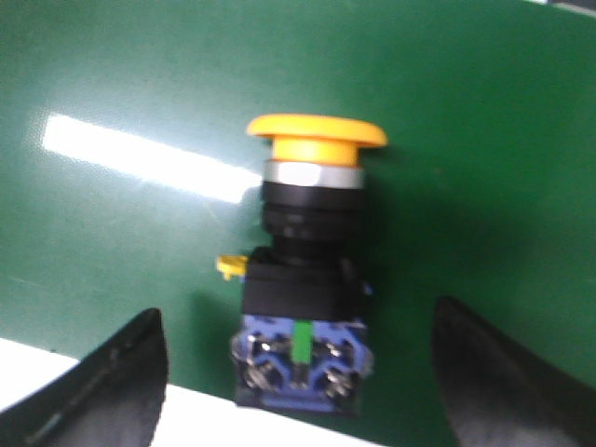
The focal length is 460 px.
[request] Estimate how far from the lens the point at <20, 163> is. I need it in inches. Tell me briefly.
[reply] In camera coordinates, the point at <20, 163> has a depth of 5.8 in.
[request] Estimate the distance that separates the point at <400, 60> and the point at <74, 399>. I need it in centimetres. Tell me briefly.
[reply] Going straight from the point at <400, 60> to the point at <74, 399> covers 12.5 cm.
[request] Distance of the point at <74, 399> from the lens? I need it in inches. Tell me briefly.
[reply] From the viewpoint of this photo, the point at <74, 399> is 2.9 in away.
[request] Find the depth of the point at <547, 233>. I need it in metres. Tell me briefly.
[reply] From the viewpoint of this photo, the point at <547, 233> is 0.145 m away.
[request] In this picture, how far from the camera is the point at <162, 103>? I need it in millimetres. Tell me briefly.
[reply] In camera coordinates, the point at <162, 103> has a depth of 145 mm.
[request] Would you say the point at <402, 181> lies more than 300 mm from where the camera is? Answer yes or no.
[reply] No.
